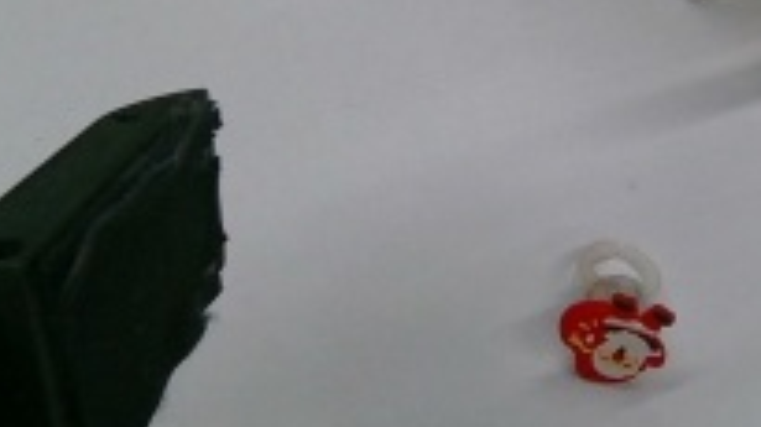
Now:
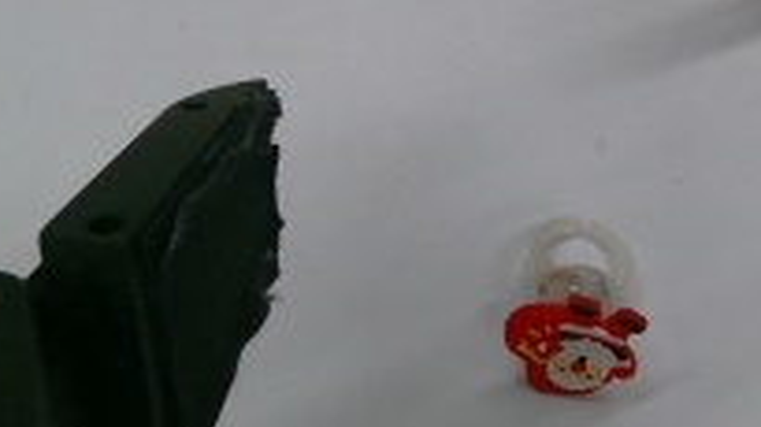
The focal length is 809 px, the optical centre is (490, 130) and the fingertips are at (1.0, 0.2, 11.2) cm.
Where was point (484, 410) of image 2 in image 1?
[535, 397]
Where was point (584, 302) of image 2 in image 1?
[624, 299]
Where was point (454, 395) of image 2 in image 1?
[513, 382]
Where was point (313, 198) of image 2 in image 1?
[358, 232]
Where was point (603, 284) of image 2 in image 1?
[638, 290]
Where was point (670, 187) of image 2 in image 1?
[692, 217]
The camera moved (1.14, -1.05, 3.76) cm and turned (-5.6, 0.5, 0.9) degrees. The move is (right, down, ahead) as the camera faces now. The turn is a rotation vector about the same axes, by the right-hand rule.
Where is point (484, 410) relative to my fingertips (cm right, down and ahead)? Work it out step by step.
In image 1: (535, 397)
Lens distortion: small
Without the rotation = (535, 397) rotated by (5.6, -0.5, -0.9) degrees = (530, 311)
Disparity in y = 311 - 410 = -99 px
Pixels from centre = 311 - 130 = 181 px
Depth = (focal length × move down - pixels from centre × move ahead) / disparity = (809 × (-1.05) - 181 × 3.76) / (-99) = (-849.45 - 680.56) / (-99) = -1530.01 / (-99) = 15.5 cm
Right of the camera = (x - centre x) × depth / focal length = (484 - 490) × 15.5 / 809 = -0.1 cm
Down from the camera = (y - centre y) × depth / focal length = (410 - 130) × 15.5 / 809 = 5.4 cm
From the fingertips = (right, down, depth) - fingertips = (-0.1, 5.4, 15.5) - (1.0, 0.2, 11.2) = (-1.1, 5.2, 4.3) cm
Is that point where the fingertips would close? no
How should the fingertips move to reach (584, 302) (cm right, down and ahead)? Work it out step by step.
In image 1: (624, 299)
Lens distortion: small
Without the rotation = (624, 299) rotated by (5.6, -0.5, -0.9) degrees = (617, 216)
Disparity in y = 216 - 302 = -86 px
Pixels from centre = 216 - 130 = 86 px
Depth = (focal length × move down - pixels from centre × move ahead) / disparity = (809 × (-1.05) - 86 × 3.76) / (-86) = (-849.45 - 323.36) / (-86) = -1172.81 / (-86) = 13.6 cm
Right of the camera = (x - centre x) × depth / focal length = (584 - 490) × 13.6 / 809 = 1.6 cm
Down from the camera = (y - centre y) × depth / focal length = (302 - 130) × 13.6 / 809 = 2.9 cm
From the fingertips = (right, down, depth) - fingertips = (1.6, 2.9, 13.6) - (1.0, 0.2, 11.2) = (0.6, 2.7, 2.4) cm
Is that point where the fingertips would close? no
